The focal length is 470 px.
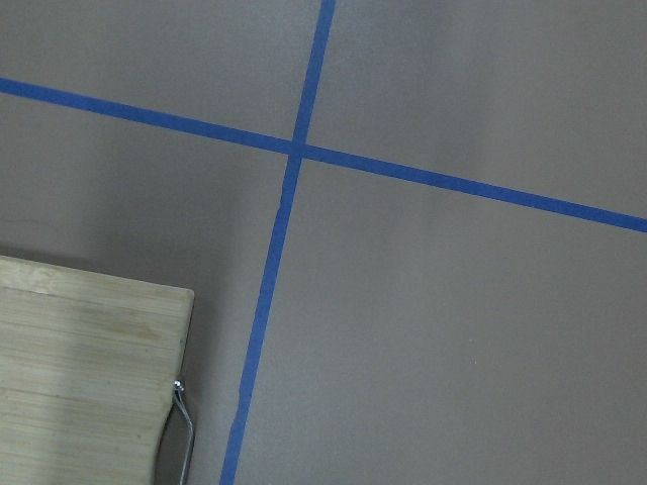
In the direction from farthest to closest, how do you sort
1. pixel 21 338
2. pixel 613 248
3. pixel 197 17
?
pixel 613 248 > pixel 197 17 > pixel 21 338

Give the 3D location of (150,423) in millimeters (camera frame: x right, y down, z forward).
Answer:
(-120, 126, 321)

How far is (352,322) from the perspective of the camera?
1.147 feet

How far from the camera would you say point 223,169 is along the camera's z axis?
0.342 meters

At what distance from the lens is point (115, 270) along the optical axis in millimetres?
337

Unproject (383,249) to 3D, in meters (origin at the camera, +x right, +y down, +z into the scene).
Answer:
(0.044, 0.006, 0.351)

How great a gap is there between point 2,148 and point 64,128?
45 millimetres

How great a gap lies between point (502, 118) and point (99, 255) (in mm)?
316

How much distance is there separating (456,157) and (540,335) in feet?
0.499

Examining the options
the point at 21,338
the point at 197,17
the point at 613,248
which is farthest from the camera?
the point at 613,248

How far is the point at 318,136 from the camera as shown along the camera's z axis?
0.348 meters

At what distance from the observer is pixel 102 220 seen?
0.336 m

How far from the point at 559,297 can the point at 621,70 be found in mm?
185

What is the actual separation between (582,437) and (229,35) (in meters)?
0.407

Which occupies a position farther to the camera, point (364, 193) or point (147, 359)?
point (364, 193)

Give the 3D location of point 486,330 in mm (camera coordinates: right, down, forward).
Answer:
(124, 69, 357)

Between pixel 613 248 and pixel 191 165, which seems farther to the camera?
pixel 613 248

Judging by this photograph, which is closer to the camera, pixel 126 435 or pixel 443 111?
pixel 126 435

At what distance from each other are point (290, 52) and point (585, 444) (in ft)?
1.235

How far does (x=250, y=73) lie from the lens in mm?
344

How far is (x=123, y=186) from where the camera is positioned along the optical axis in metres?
0.337

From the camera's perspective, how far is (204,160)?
0.341 meters

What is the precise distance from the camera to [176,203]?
0.340 m
